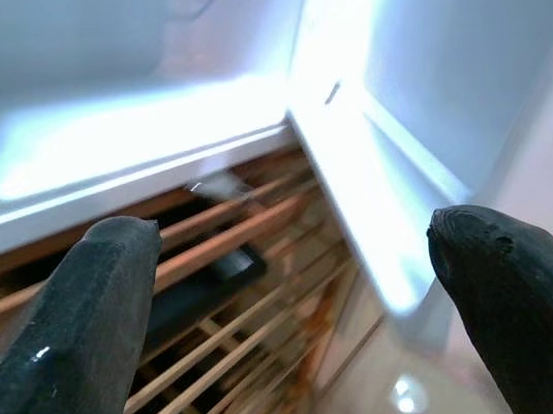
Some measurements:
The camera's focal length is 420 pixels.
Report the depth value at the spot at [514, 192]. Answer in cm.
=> About 13.8 cm.
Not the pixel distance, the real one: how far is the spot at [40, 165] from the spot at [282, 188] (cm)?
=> Roughly 20.5 cm.
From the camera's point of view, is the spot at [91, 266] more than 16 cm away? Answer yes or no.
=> no
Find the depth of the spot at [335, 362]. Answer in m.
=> The camera is 0.879 m from the spot at [335, 362].
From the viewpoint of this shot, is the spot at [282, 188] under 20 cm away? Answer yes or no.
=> no
